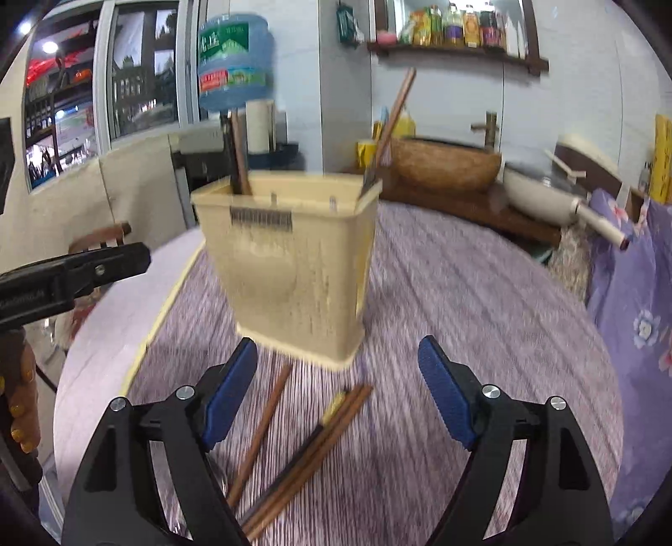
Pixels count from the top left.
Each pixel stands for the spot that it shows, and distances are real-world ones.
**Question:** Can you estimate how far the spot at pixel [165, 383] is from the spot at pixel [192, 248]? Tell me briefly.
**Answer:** Looks like 11.4 inches.

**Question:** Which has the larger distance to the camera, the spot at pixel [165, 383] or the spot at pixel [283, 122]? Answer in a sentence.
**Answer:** The spot at pixel [283, 122], it's more distant.

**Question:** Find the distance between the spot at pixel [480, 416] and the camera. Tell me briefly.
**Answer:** Depth: 2.4 inches.

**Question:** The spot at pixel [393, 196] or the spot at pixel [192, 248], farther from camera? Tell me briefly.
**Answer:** the spot at pixel [393, 196]

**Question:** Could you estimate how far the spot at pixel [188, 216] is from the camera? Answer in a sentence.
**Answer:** Its depth is about 36.7 inches.

